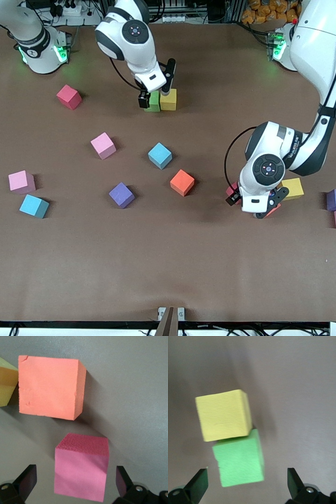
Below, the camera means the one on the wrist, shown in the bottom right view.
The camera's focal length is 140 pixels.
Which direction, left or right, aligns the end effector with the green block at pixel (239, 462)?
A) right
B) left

B

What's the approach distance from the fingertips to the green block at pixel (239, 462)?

1.5cm

